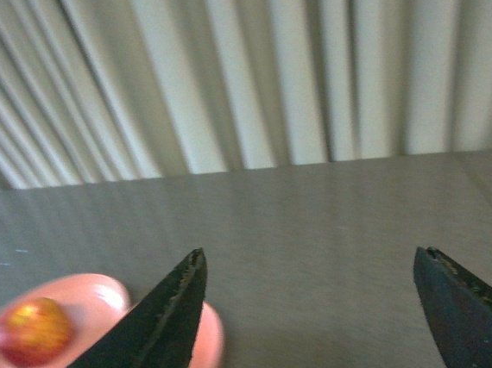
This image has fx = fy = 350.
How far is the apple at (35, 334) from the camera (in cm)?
40.9
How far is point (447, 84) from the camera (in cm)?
60.7
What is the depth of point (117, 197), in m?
0.729
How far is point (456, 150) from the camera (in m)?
0.682
